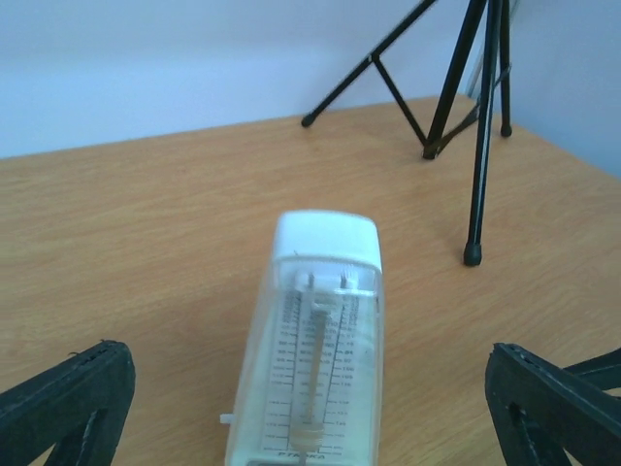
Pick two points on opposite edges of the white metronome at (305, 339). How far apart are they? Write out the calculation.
Physical size ≈ 5.3 cm
Edge pixels: (249, 336), (382, 344)
Size in the image = √((382 − 249)² + (344 − 336)²) = 133 px
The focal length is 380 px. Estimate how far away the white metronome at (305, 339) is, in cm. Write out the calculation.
Depth = focal length × physical size / size in the image = 380 × 5.3 / 133 = 15.1 cm
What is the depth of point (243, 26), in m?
0.533
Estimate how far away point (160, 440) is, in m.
0.261
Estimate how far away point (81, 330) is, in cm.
31.9
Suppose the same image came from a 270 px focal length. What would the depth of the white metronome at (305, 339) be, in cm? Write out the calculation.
Depth = focal length × physical size / size in the image = 270 × 5.3 / 133 = 10.8 cm
